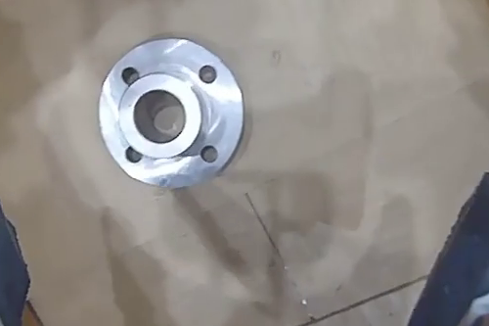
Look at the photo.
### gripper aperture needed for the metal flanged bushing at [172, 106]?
0.056 m

